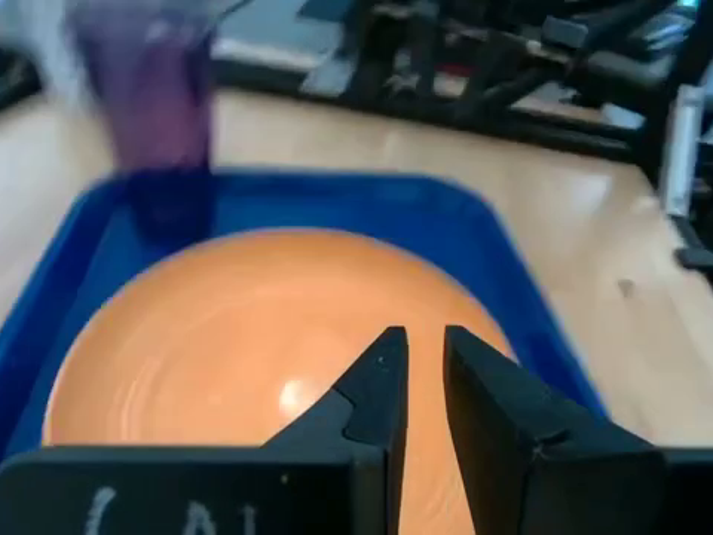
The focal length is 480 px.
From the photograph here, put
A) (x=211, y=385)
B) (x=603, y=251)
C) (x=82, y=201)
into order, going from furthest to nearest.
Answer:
(x=603, y=251), (x=82, y=201), (x=211, y=385)

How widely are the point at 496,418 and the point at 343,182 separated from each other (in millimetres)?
409

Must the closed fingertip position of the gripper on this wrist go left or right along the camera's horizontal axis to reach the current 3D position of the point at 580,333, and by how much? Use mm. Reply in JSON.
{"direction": "right", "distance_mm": 165}

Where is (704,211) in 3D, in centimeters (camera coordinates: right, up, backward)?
(49.3, 7.9, -65.4)

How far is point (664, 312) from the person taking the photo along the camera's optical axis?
405 millimetres

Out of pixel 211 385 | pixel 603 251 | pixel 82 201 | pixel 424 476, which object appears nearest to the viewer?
pixel 424 476

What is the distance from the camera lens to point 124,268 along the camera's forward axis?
37.3 cm

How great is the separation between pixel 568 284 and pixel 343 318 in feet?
0.692

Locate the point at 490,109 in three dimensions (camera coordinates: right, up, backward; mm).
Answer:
(176, 207, -623)

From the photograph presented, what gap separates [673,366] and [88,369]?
1.328 feet

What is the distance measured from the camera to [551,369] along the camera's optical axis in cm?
30.3

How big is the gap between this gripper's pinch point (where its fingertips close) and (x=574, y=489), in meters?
0.062

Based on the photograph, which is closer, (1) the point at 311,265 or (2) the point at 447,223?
(1) the point at 311,265

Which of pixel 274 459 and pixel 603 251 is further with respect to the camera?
pixel 603 251

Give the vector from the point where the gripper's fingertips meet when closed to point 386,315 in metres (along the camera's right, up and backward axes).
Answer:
(0.007, -0.015, -0.241)

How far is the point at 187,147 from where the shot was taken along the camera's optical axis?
351mm

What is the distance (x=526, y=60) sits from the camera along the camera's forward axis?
2.074ft

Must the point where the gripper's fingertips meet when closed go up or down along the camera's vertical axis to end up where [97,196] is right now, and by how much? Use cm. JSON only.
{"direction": "up", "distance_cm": 7.4}

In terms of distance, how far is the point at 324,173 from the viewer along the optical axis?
0.460 metres

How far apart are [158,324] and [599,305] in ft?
1.144

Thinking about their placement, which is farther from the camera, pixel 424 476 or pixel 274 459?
pixel 424 476

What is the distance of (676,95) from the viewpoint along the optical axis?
1.860ft

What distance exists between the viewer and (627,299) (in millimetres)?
411

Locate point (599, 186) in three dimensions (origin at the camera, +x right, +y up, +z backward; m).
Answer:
(0.290, 0.096, -0.560)

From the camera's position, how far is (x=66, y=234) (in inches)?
13.57

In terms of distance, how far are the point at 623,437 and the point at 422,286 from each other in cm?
29.5

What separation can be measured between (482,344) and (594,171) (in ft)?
1.908
